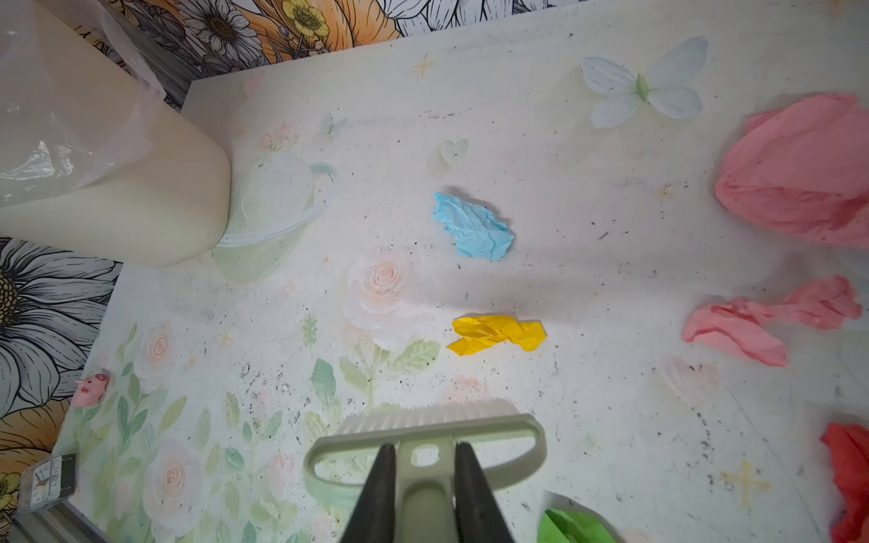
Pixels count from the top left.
length (the light blue scrap): 8.5 centimetres
the pale green brush seen at (487, 421) or the light blue scrap farther away: the light blue scrap
